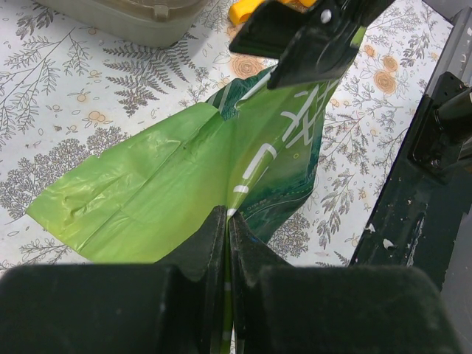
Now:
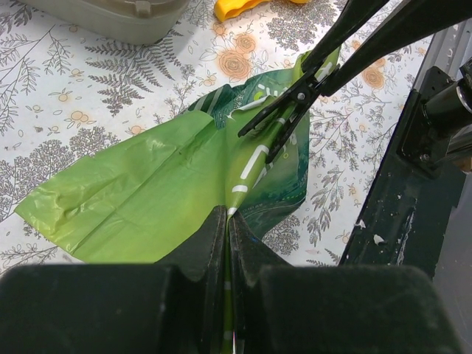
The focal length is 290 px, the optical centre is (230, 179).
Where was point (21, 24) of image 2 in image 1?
[43, 27]
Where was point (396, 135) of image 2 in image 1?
[407, 140]
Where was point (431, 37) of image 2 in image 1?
[444, 42]
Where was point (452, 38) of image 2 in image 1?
[466, 44]
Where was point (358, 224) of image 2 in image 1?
[367, 228]
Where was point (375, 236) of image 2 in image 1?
[385, 240]
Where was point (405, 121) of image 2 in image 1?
[417, 126]
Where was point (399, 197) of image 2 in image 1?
[409, 202]
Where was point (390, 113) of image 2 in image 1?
[402, 118]
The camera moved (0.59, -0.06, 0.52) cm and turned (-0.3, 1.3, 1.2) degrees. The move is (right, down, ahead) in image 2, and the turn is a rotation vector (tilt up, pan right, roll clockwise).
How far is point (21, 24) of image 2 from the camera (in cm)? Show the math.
Match in image 1: (43, 27)
Lens distortion: small
With the camera's turn undone = (43, 27) rotated by (0.3, -1.3, -1.2) degrees = (30, 27)
Disparity in x = 30 - 21 = 9 px, too small to triangulate
Depth by eye ≈ 30.7 cm
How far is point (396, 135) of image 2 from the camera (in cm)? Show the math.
Match in image 1: (407, 140)
Lens distortion: small
With the camera's turn undone = (407, 140) rotated by (0.3, -1.3, -1.2) degrees = (397, 135)
Disparity in x = 397 - 396 = 1 px, too small to triangulate
Depth by eye ≈ 41.2 cm
